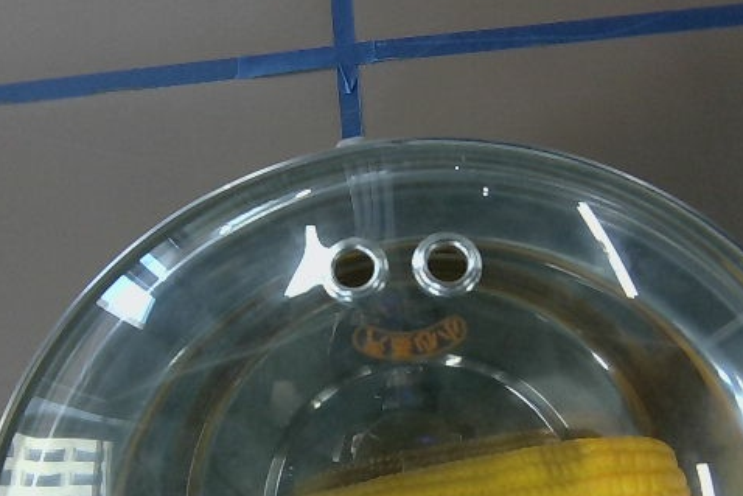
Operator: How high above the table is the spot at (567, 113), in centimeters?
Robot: about 0.0 centimeters
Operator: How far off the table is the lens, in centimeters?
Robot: about 33.3 centimeters
